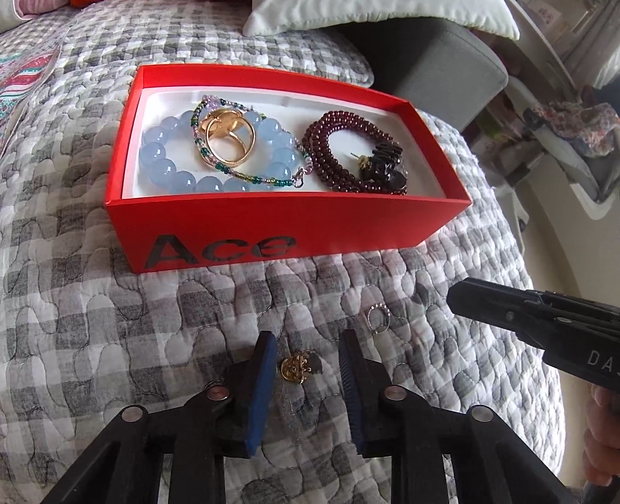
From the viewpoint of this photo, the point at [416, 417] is 6.7 cm away.
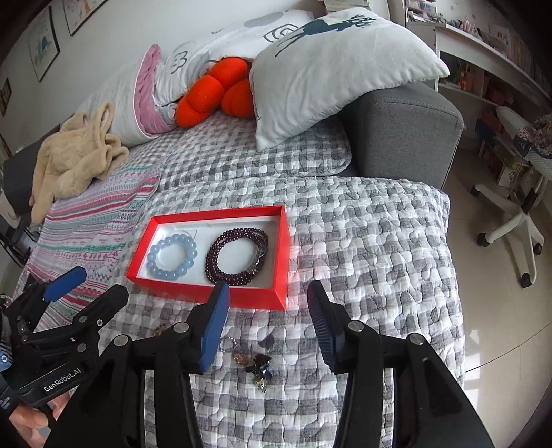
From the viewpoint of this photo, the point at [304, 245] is 25.3 cm away.
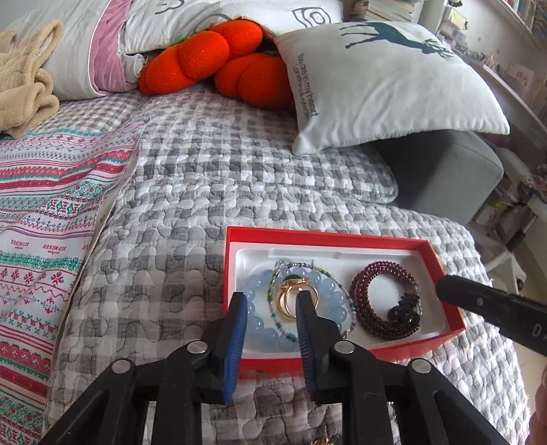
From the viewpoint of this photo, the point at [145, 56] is 53.7 cm away.
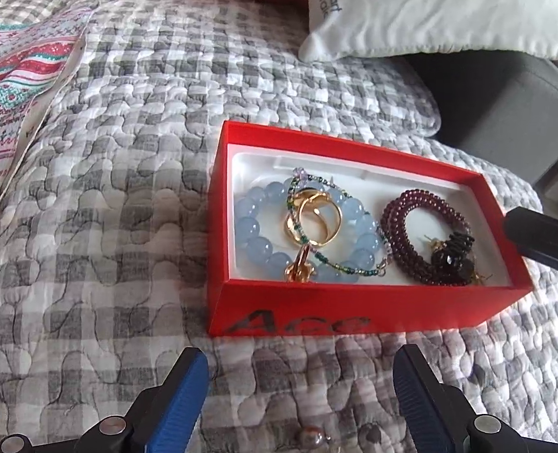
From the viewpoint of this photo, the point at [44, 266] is 16.5 cm away.
